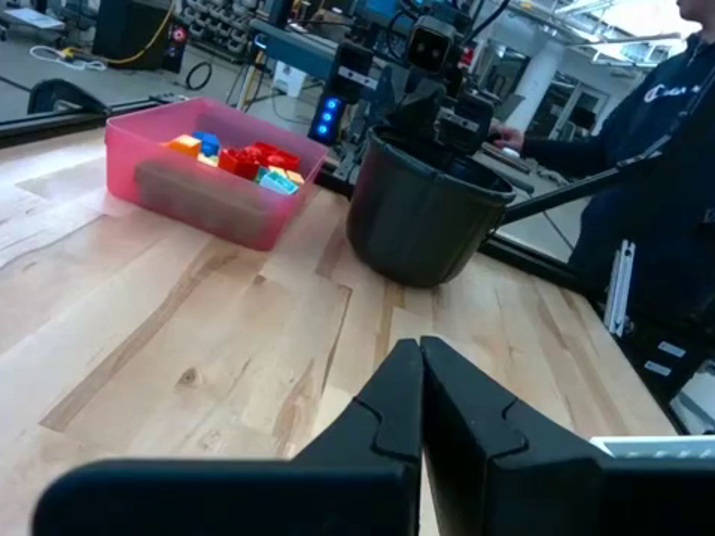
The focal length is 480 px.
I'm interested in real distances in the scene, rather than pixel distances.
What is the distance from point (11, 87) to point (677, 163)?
3570 millimetres

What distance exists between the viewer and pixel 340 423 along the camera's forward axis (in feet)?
0.220

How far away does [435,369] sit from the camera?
0.086 m

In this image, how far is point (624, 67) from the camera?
393.5cm

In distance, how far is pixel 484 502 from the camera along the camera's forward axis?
2.39 inches

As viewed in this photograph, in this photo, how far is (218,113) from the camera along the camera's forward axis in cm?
67.8

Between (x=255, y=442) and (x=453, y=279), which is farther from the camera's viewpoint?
(x=453, y=279)

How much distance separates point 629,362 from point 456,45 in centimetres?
43.7

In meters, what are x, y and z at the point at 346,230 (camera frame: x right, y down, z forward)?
(-0.013, -0.045, 0.579)

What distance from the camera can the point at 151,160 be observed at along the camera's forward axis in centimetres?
45.1

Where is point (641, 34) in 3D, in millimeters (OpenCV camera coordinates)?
(2334, -1918, 3865)

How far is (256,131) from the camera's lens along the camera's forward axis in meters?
0.686

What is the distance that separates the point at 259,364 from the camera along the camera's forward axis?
0.339m

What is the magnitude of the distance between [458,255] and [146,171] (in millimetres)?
321

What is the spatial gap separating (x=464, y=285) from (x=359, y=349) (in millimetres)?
250

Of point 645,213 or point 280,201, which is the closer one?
point 280,201

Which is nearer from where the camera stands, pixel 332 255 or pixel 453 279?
pixel 332 255
